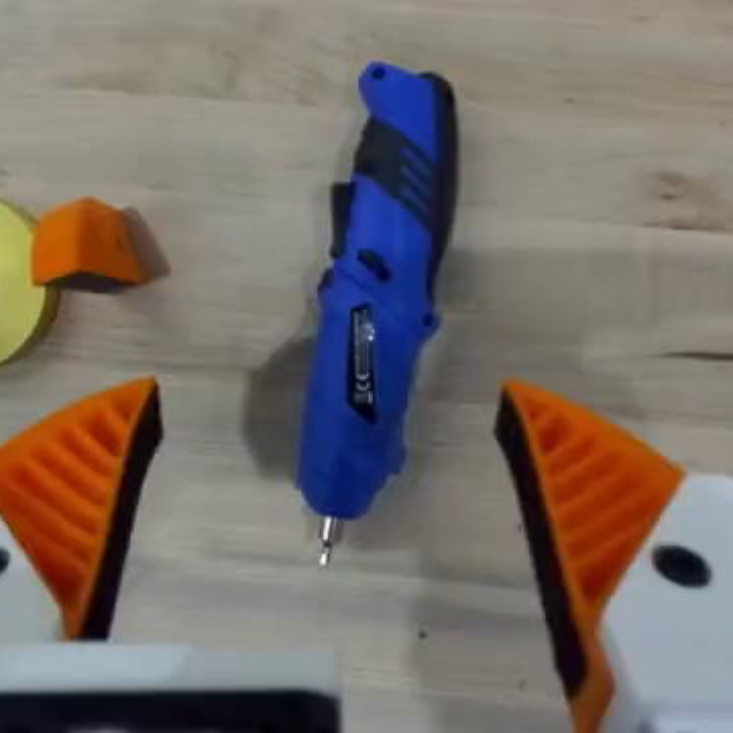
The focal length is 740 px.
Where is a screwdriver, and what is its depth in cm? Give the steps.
Pixel: (371, 306)
Edges: (346, 521), (412, 71)
Size in the image = √((412 - 346)² + (521 - 71)²) = 455 px
Physical size ≈ 20.1 cm
Distance from the camera = focal length · physical size / size in the image = 740 · 20.1 / 455 = 32.7 cm
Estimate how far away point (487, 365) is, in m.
0.364
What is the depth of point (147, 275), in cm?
37.3
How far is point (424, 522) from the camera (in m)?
0.370
